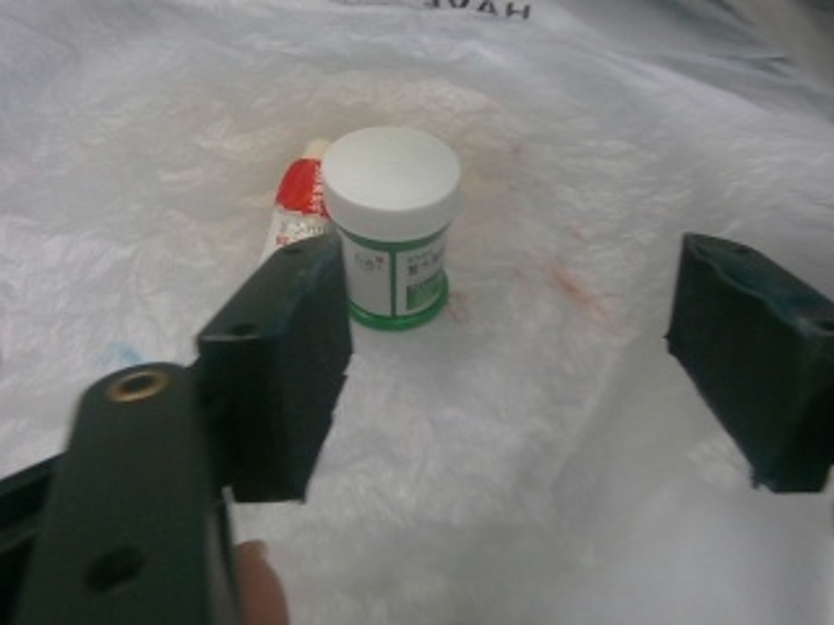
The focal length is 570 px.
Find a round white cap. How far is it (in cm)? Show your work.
Location: (387, 165)
Opposite edges: (324, 184), (457, 184)
Apparent size = 457 - 324 = 133 px
Actual size ≈ 3.7 cm
Depth = focal length · actual size / apparent size = 570 · 3.7 / 133 = 15.9 cm
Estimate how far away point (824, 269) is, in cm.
23.3
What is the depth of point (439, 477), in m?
0.161
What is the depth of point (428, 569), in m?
0.145
